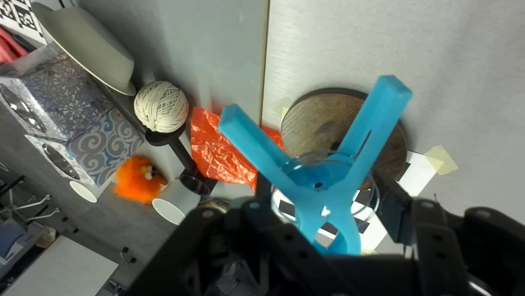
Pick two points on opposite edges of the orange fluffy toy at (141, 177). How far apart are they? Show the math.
Physical span ≈ 10.0 cm
Opposite edges: (123, 197), (153, 165)
Span in pixels = √((153 − 123)² + (197 − 165)²) = 44 px
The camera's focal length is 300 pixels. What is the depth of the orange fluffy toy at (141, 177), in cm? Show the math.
Distance = focal length × physical span / span in pixels = 300 × 10.0 / 44 = 68.2 cm
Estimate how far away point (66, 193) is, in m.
4.161
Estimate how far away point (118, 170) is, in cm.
66.8
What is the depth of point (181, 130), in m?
0.485
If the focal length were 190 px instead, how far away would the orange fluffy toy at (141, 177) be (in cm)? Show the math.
Distance = focal length × physical span / span in pixels = 190 × 10.0 / 44 = 43.2 cm
